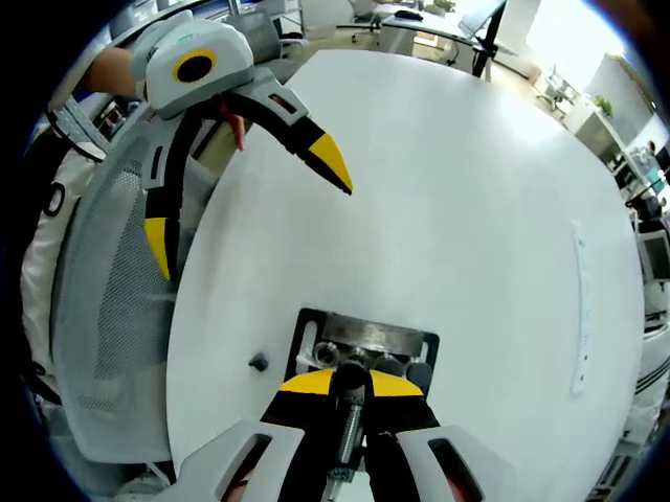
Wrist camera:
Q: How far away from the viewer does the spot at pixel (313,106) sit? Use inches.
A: 11.7 in
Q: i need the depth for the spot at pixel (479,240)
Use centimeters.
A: 23.0 cm
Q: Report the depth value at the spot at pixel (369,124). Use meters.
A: 0.281 m
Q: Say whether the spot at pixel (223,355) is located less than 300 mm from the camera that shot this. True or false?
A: true
